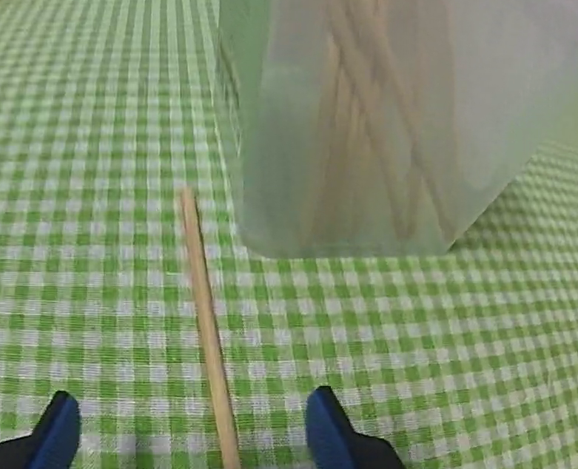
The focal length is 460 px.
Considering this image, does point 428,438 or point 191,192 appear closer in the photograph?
point 428,438

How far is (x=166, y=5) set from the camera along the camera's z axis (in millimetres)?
364

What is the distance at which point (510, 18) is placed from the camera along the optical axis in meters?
0.12

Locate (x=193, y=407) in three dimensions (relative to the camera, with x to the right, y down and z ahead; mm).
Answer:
(-36, 68, 168)

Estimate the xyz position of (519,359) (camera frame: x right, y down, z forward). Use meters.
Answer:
(0.133, 0.064, 0.226)

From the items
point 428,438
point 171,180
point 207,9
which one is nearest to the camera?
point 428,438

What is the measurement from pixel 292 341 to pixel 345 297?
0.04 m

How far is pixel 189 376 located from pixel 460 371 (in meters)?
0.13

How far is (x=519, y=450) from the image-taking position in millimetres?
193

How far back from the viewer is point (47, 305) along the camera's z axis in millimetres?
176

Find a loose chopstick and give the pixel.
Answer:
[222, 399]

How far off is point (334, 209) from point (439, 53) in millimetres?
86

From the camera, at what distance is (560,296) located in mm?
267

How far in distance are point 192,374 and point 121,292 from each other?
0.161 feet

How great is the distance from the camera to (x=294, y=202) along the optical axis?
0.626ft

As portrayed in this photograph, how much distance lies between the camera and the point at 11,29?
303 mm

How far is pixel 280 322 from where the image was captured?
0.662 ft

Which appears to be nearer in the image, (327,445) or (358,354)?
(327,445)

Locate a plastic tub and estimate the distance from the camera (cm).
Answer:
(386,96), 14.7 cm
